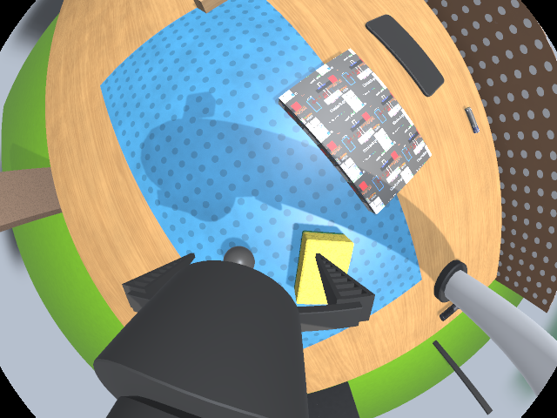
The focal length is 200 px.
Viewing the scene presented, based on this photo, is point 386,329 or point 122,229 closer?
point 122,229

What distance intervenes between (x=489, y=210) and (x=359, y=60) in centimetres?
41.2

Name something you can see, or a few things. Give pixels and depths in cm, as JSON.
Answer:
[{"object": "ball", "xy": [240, 256], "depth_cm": 22.5}, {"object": "phone", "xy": [406, 53], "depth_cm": 20.0}, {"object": "book", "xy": [358, 128], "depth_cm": 20.9}, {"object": "sponge", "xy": [309, 270], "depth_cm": 22.4}, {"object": "battery", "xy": [472, 119], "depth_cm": 21.5}, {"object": "bolt", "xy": [448, 312], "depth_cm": 27.9}]

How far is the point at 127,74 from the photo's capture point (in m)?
0.204

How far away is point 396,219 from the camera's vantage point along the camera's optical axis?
25.5 centimetres

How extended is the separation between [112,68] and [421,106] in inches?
20.55

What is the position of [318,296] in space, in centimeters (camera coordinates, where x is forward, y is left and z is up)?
(23.1, -5.0, -11.0)

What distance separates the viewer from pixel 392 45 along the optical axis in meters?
0.198

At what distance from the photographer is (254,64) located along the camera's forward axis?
8.41 inches

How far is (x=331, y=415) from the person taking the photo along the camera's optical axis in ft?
3.836

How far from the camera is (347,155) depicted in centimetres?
21.5

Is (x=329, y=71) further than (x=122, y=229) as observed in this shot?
No

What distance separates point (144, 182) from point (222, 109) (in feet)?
0.495

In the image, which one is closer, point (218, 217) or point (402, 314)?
point (218, 217)

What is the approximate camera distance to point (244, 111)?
0.226m

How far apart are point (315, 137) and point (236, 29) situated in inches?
8.12

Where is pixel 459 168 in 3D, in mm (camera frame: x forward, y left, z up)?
(243, -317, 71)

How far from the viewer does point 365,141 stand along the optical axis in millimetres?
212
